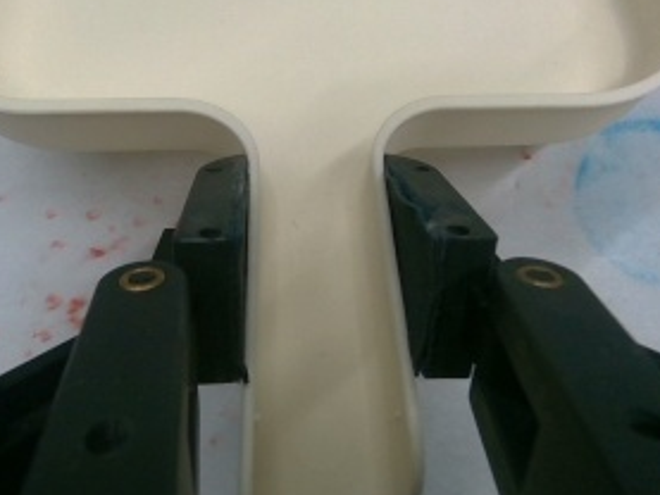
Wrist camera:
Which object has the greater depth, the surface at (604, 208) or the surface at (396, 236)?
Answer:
It would be the surface at (604, 208).
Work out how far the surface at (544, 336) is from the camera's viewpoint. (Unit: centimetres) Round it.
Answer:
Estimated at 6cm.
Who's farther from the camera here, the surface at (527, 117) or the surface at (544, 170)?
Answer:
Farther: the surface at (544, 170)
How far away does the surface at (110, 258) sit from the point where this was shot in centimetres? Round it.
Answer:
About 13cm from the camera.
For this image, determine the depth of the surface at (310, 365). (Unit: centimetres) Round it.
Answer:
Approximately 10cm.
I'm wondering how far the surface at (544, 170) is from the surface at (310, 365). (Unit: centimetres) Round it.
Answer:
Around 9cm, point to point.
